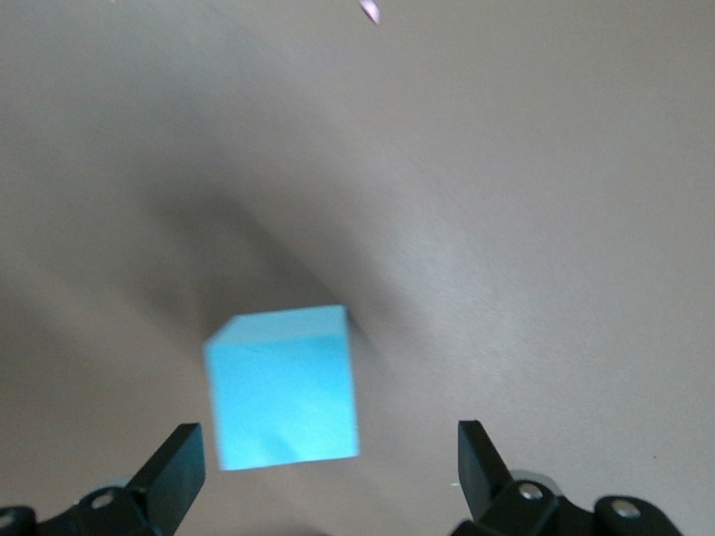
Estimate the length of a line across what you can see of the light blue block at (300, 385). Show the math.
Real size ≈ 6.2 cm
Edge pixels: (211, 395), (351, 380)
Apparent size = √((351 − 211)² + (395 − 380)²) = 141 px
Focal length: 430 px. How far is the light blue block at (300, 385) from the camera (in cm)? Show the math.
Distance = focal length × real size / apparent size = 430 × 6.2 / 141 = 18.9 cm
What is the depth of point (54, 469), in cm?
25.0
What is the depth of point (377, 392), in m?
0.25
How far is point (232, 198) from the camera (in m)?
0.24
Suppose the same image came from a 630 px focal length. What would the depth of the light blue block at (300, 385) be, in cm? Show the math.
Distance = focal length × real size / apparent size = 630 × 6.2 / 141 = 27.7 cm
